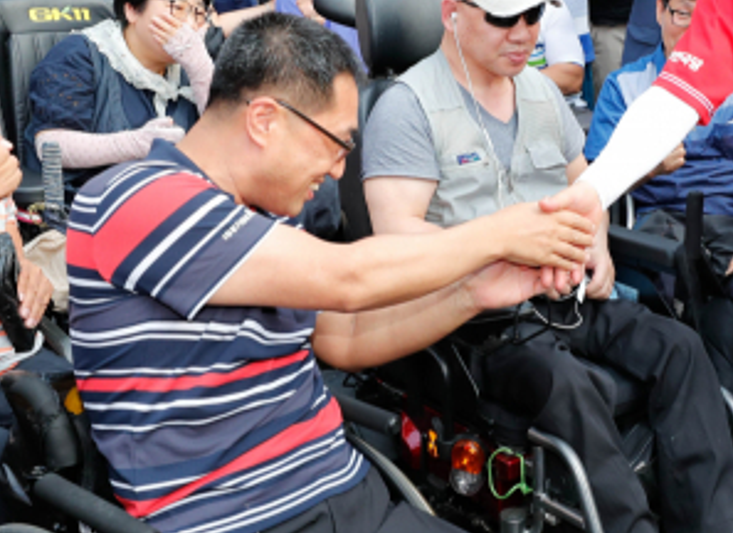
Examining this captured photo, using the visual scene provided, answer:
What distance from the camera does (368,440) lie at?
2.49 meters

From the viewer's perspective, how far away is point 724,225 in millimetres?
3316

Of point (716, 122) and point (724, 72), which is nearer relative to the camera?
point (724, 72)

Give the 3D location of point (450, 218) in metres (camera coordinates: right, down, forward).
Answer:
(0.21, -0.12, 2.74)

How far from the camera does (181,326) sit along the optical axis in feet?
5.97

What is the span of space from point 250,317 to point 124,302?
20 centimetres

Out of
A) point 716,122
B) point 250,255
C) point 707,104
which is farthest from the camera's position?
point 716,122

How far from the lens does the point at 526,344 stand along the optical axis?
8.08 feet

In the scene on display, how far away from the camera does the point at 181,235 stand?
1.79m

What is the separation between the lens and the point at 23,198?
3595 mm

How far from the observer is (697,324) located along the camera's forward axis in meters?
2.82

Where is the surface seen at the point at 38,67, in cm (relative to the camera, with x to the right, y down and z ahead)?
(-101, -62, 357)

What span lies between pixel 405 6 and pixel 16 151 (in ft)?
5.09

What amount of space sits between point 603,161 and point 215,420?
2.98 feet

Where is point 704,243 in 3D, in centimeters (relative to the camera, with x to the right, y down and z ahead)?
(105, -7, 328)

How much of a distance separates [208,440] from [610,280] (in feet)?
4.10

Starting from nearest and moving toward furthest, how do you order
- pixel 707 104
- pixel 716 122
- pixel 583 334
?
pixel 707 104 → pixel 583 334 → pixel 716 122

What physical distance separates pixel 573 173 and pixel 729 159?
2.43 feet

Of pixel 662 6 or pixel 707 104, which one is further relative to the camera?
pixel 662 6

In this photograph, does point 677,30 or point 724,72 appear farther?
point 677,30

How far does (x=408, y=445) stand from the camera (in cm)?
256

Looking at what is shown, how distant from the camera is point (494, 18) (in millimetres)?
2681

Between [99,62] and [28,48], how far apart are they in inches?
12.1
